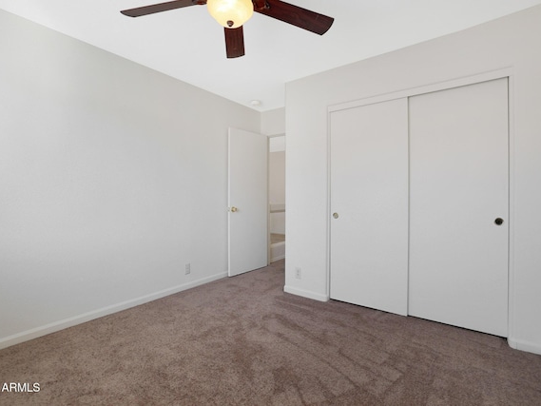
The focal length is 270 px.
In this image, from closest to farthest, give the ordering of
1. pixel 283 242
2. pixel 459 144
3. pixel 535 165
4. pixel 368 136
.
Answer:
pixel 535 165 < pixel 459 144 < pixel 368 136 < pixel 283 242

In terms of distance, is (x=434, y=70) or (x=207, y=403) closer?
(x=207, y=403)

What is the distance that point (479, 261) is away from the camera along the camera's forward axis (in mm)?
2100

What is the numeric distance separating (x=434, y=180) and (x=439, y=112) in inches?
22.8

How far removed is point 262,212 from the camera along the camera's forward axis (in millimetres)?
4152

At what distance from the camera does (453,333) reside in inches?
83.6

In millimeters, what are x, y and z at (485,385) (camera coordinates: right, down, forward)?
(1261, 1069, 1539)

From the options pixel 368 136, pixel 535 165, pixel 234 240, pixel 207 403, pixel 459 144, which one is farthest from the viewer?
pixel 234 240

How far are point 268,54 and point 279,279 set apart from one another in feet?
8.65

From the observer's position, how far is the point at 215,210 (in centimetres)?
359

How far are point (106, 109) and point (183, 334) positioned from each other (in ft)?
7.00

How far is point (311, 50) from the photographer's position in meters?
2.44

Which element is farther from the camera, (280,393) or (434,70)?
(434,70)

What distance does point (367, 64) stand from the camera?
2575 millimetres

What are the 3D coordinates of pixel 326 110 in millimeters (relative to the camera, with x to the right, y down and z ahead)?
(598, -977, 2820)

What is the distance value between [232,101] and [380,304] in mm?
3164

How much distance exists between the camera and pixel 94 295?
2470 mm

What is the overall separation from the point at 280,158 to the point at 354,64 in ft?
15.5

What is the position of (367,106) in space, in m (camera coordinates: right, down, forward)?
(0.95, -0.95, 2.60)

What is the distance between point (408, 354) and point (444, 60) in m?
2.33

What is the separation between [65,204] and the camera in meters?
2.29

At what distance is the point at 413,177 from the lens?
2407mm

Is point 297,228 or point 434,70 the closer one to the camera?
point 434,70
